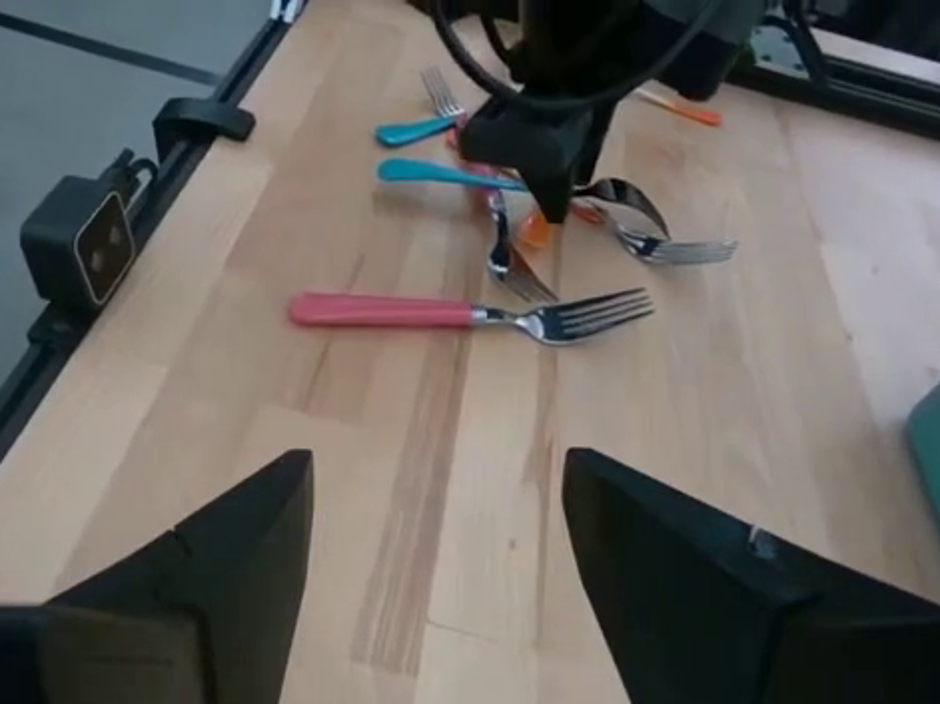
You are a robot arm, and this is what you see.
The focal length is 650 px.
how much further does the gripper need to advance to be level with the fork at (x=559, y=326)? 9.8 inches
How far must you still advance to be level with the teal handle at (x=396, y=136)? 14.6 inches
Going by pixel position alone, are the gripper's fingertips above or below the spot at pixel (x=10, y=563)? above
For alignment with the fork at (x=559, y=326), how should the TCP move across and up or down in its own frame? 3.6 inches right, 2.1 inches down
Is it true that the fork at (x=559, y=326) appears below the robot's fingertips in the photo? no
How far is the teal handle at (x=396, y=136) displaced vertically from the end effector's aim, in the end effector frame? 1.7 inches up
